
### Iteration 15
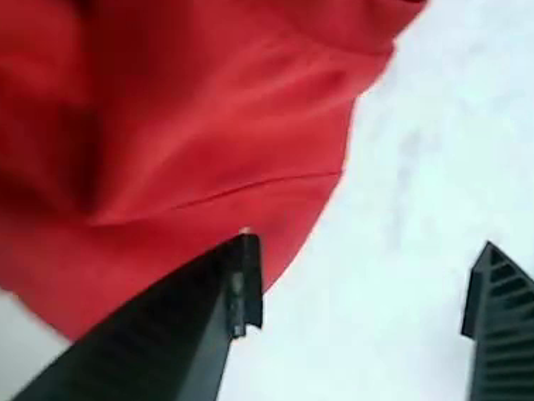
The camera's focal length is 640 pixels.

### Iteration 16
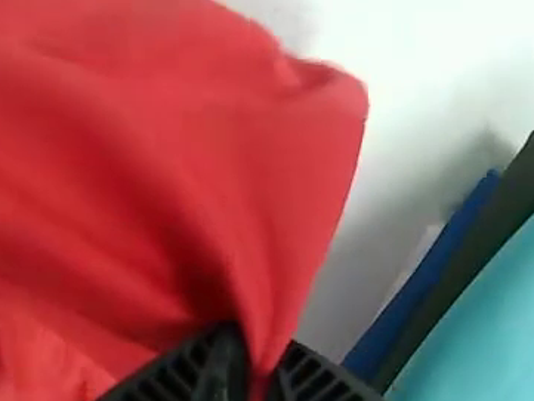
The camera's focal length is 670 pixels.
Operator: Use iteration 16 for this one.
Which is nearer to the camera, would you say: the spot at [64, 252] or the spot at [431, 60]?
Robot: The spot at [64, 252]
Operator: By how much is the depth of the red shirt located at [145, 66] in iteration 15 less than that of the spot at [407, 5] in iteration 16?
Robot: 5.2 centimeters
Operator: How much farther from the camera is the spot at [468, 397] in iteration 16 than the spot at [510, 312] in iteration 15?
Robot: 6.4 centimeters
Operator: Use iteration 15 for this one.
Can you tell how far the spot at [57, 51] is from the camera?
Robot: 17.4 centimeters
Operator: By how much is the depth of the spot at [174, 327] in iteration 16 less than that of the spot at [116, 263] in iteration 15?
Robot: 3.8 centimeters
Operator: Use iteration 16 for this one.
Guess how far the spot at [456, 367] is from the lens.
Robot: 16.9 centimeters
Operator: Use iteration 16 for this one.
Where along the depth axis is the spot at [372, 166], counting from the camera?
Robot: 22.8 centimeters
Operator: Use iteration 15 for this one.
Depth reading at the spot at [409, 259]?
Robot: 20.4 centimeters
